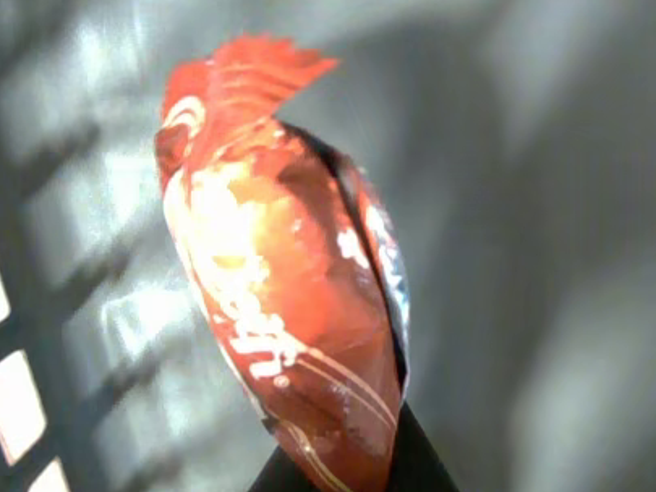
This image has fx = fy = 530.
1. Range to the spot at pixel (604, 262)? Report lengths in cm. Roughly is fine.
Roughly 16 cm from the viewpoint.
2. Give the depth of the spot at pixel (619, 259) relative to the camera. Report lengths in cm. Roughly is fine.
The depth is 16 cm.
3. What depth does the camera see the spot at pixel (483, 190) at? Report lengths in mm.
152 mm, roughly.
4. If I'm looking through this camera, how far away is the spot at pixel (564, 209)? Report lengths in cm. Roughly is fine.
It's roughly 15 cm from the lens.
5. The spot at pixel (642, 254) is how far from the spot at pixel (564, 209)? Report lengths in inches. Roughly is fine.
Estimated: 1 in.
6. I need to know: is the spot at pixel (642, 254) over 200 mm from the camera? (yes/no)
No.
